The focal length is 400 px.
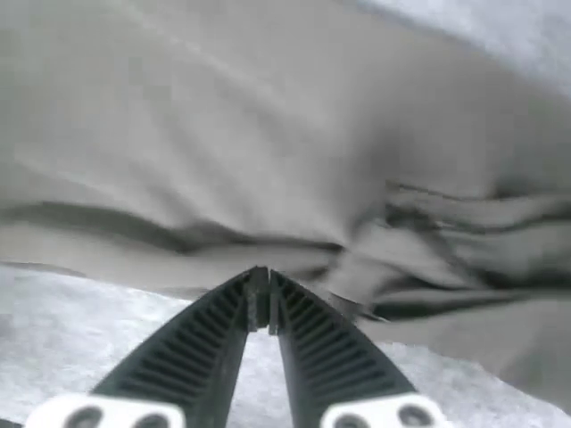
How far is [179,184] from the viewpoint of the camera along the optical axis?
0.175 meters

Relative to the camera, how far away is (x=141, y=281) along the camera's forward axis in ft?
0.610

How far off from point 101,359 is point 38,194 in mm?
105

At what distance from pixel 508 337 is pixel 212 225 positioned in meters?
0.153

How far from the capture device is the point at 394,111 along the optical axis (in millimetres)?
155

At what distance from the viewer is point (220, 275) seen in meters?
0.186

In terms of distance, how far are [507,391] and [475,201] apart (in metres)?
0.128

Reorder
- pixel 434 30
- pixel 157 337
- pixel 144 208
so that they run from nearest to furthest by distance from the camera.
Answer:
1. pixel 157 337
2. pixel 434 30
3. pixel 144 208

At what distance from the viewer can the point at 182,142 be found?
16.5cm

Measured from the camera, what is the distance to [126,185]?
17.6 cm

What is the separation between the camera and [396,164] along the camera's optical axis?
0.543 feet

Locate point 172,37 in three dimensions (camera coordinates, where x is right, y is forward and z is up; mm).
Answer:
(-44, 146, 64)

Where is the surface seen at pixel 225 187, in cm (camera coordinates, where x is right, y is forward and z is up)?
(-3.0, 17.5, 1.2)

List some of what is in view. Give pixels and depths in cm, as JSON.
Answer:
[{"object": "olive shirt", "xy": [231, 134], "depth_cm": 16.3}]

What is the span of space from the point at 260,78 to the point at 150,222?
0.271 ft

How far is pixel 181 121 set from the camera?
0.529ft

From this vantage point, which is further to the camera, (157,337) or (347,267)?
(347,267)

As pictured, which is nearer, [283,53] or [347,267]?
[283,53]
